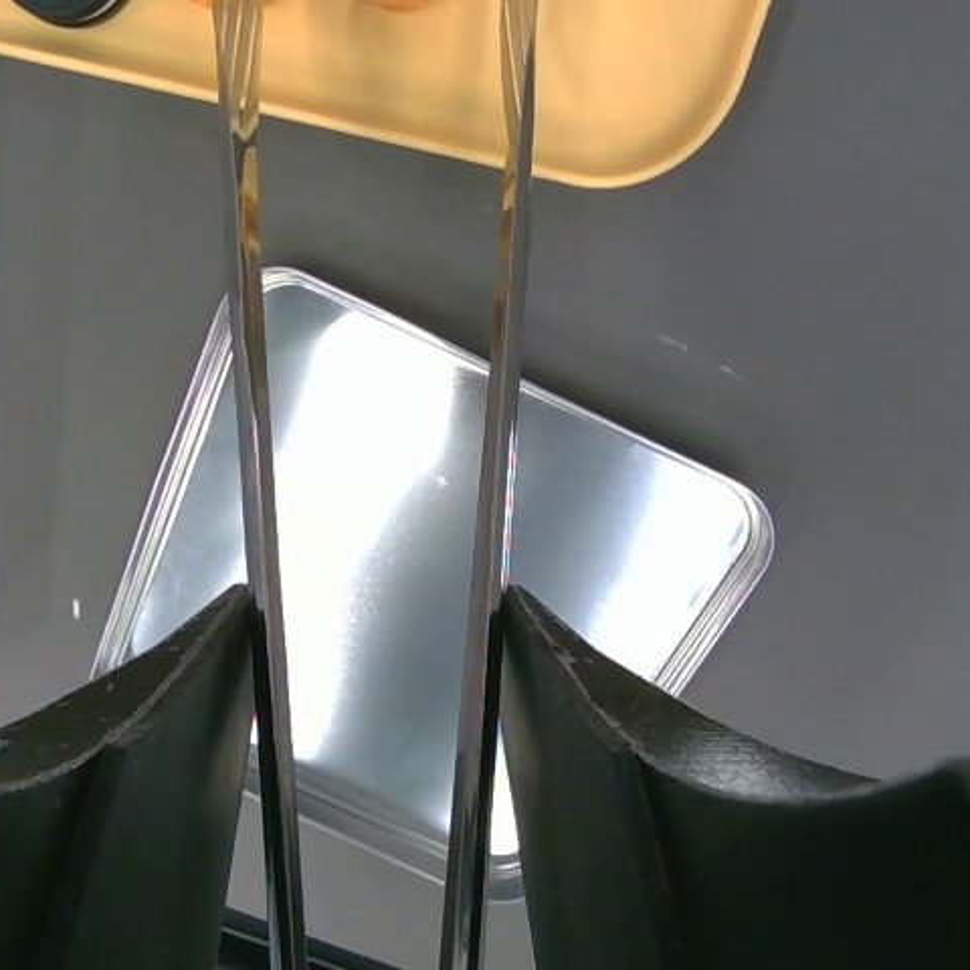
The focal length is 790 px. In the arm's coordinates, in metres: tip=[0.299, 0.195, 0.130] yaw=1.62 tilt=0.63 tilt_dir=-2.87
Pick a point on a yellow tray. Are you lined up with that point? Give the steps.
Yellow tray: pixel (641, 75)
Spot straight below the gripper: (435, 466)
Error right in the picture ≈ 0.054 m
Error up in the picture ≈ 0.112 m
Picture right, in the arm's axes = (cos(yaw), sin(yaw)) = (cos(1.62), sin(1.62)) = (-0.049, 0.999)
Picture up, in the arm's axes = (-sin(yaw), cos(yaw)) = (-0.999, -0.049)
Move = error right * picture right + error up * picture up = 0.054 * (-0.049, 0.999) + 0.112 * (-0.999, -0.049) = (-0.115, 0.048) m
Target = tip + move = (0.299, 0.195) + (-0.115, 0.048) = (0.184, 0.243) m
Length of the move = sqrt((-0.115)^2 + 0.048^2) = 0.125 m
Lined up (within 0.02 m)? 0.125 >= 0.02, so no
